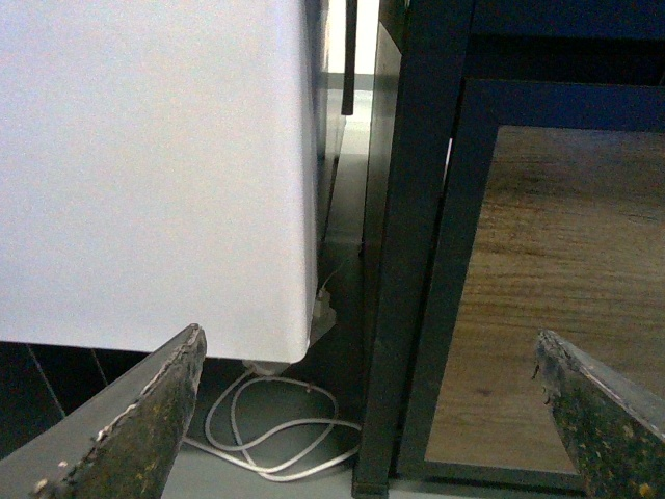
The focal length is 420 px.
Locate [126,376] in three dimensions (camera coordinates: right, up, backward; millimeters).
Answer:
(-38, -23, -77)

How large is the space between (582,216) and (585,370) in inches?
12.24

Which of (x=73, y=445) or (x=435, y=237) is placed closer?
(x=73, y=445)

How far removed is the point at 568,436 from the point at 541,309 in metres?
0.343

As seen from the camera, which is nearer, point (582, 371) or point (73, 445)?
point (73, 445)

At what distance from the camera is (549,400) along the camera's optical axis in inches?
3.75

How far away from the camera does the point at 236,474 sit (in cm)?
65.8

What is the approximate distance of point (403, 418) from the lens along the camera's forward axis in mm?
505

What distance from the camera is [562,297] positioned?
38.6cm

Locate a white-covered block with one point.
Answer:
(156, 167)

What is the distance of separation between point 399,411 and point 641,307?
274 millimetres

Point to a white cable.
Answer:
(274, 431)

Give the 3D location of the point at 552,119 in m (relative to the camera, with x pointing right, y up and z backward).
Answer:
(0.156, 0.095, -0.290)

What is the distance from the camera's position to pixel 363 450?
0.541 metres

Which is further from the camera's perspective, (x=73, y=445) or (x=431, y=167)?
(x=431, y=167)

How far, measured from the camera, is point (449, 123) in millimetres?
298

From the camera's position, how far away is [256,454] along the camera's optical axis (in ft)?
2.268

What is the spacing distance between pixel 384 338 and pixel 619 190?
0.242 metres

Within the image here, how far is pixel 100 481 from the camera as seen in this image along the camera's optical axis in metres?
0.062
